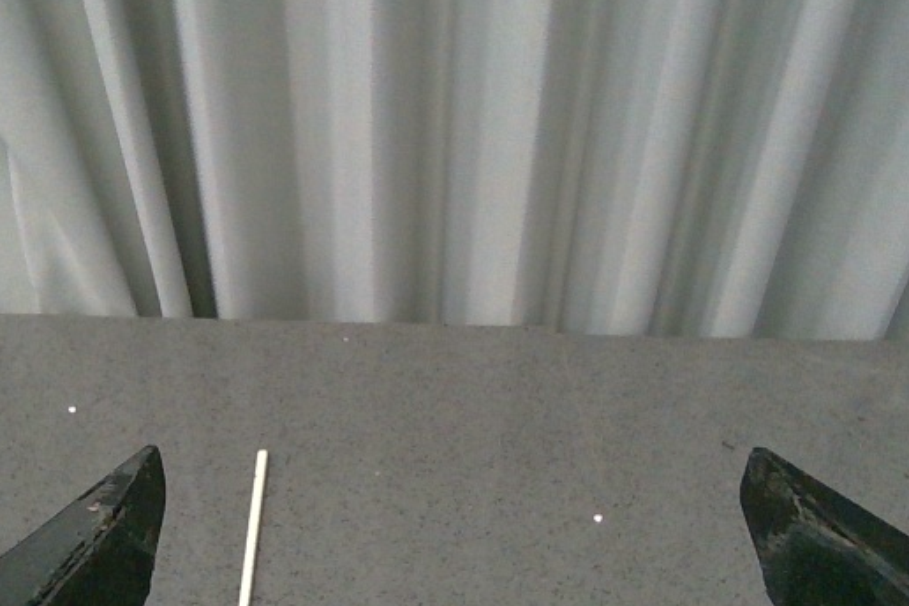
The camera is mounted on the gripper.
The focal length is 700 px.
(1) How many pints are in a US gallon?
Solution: There are eight pints in a US gallon.
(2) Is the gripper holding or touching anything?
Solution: No, nothing
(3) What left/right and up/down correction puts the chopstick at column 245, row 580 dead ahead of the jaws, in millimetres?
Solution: 90 millimetres left and 282 millimetres down should do it.
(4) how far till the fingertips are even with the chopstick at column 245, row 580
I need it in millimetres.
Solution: Approximately 205 millimetres.
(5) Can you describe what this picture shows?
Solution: A thin white stick lies on a speckled grey surface between two dark gripper fingers, with a pale grey curtain hanging behind.
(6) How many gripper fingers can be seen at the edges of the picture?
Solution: There are two gripper fingers in view.
